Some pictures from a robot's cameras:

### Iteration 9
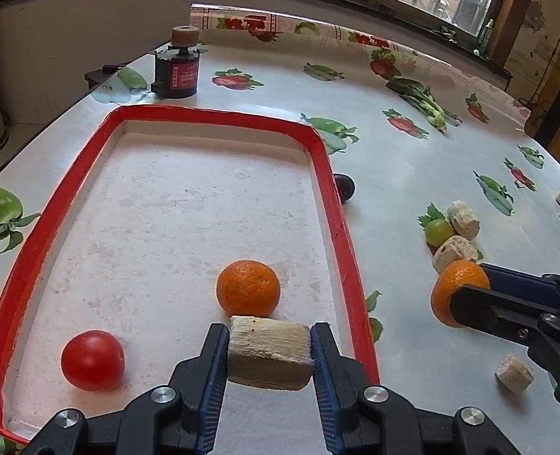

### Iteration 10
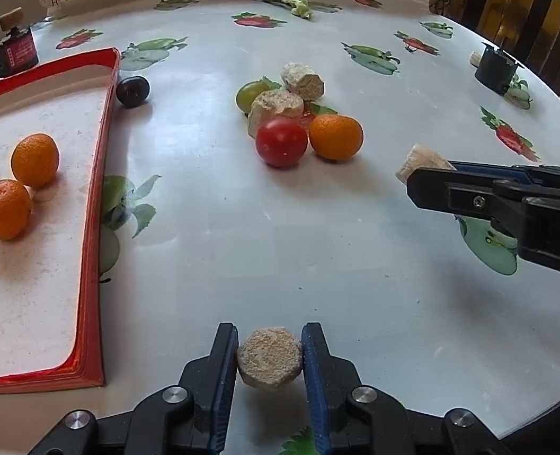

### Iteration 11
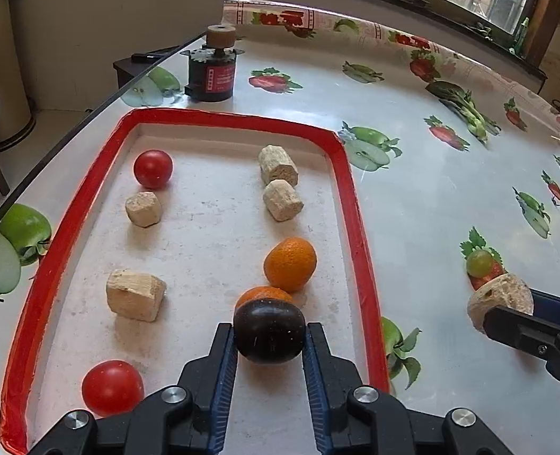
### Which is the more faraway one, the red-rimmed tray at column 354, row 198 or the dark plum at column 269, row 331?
Between the dark plum at column 269, row 331 and the red-rimmed tray at column 354, row 198, the one that lies farther from the camera is the red-rimmed tray.

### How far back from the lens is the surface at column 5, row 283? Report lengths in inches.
The estimated depth of the surface at column 5, row 283 from the camera is 6.6 inches.

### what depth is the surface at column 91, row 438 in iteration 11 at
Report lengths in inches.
From the lens, the surface at column 91, row 438 in iteration 11 is about 2.3 inches away.

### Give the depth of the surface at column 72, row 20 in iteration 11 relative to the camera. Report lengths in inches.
Relative to the camera, the surface at column 72, row 20 in iteration 11 sits at a depth of 46.4 inches.

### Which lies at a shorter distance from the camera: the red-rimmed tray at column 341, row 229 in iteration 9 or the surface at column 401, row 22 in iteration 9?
Between the red-rimmed tray at column 341, row 229 in iteration 9 and the surface at column 401, row 22 in iteration 9, the one closer to the camera is the red-rimmed tray at column 341, row 229 in iteration 9.

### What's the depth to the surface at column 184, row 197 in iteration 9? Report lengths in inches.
The surface at column 184, row 197 in iteration 9 lies at roughly 9.9 inches from the camera.

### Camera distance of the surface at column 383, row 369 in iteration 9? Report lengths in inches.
The z-distance from the camera to the surface at column 383, row 369 in iteration 9 is 7.4 inches.

